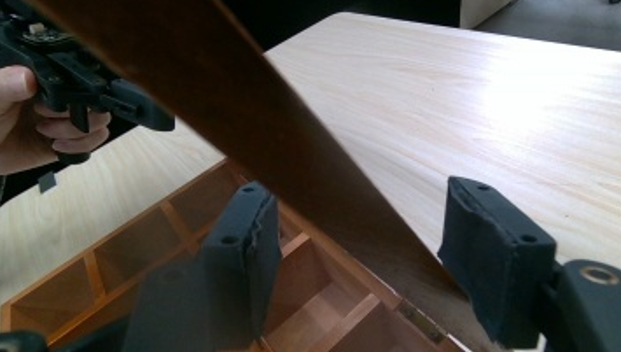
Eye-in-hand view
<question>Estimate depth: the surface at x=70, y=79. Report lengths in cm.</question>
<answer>24.3 cm.</answer>
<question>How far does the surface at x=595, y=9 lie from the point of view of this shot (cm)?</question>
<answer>174.6 cm.</answer>
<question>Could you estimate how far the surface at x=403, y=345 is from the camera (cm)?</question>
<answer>21.1 cm.</answer>
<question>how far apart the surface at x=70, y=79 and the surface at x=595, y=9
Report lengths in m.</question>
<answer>2.252 m.</answer>
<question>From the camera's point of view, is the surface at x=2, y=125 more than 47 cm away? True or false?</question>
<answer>False.</answer>
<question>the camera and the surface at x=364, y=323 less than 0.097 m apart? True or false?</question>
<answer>False.</answer>
